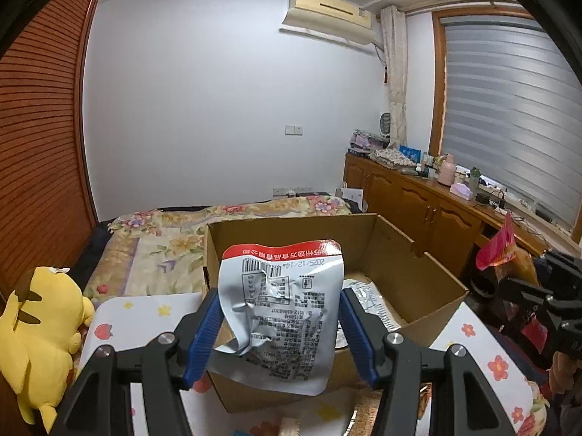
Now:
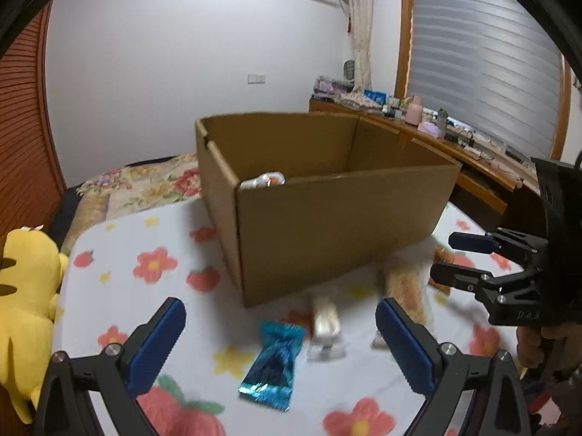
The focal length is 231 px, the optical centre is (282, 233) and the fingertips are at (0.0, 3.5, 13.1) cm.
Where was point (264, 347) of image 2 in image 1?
out of view
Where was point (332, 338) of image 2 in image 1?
out of view
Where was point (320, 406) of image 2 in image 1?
out of view
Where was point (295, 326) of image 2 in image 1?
out of view
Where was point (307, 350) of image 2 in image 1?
out of view
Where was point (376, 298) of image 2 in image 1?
[343, 419]
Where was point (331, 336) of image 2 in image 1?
out of view
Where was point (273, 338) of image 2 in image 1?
out of view
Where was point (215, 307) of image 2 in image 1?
[204, 406]
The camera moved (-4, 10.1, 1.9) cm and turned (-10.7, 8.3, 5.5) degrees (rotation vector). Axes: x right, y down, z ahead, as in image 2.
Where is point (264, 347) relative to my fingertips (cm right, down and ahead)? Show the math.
Match in image 1: out of view, so can't triangulate
Estimated depth ≈ 16.3 cm
Right of the camera ≈ -1.4 cm
Down from the camera ≈ 8.8 cm
Offset = (right, down, depth) − fingertips = (-1.4, 8.8, 16.3) − (0.0, 3.5, 13.1) = (-1.4, 5.3, 3.2) cm
Between the fingers? no
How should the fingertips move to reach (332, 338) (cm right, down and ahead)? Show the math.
Match in image 1: out of view, so can't triangulate
Estimated depth ≈ 17.1 cm
Right of the camera ≈ 4.1 cm
Down from the camera ≈ 8.6 cm
Offset = (right, down, depth) − fingertips = (4.1, 8.6, 17.1) − (0.0, 3.5, 13.1) = (4.1, 5.1, 4.0) cm
Between the fingers? no
